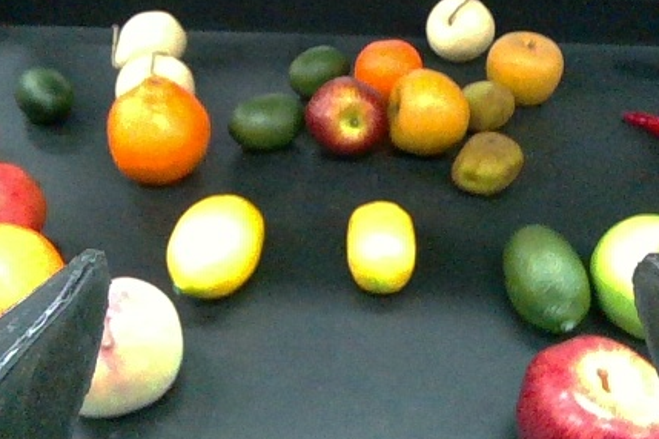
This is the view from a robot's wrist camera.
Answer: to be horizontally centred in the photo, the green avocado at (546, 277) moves left.
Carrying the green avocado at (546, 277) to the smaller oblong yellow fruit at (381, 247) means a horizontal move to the left in the frame.
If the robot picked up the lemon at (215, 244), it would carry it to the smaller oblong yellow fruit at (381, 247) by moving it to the right in the frame.
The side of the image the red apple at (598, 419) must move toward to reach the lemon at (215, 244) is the left.
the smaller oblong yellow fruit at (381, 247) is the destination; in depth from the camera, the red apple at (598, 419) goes farther
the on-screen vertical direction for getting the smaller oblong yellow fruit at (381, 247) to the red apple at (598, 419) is down
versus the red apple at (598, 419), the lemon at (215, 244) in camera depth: farther
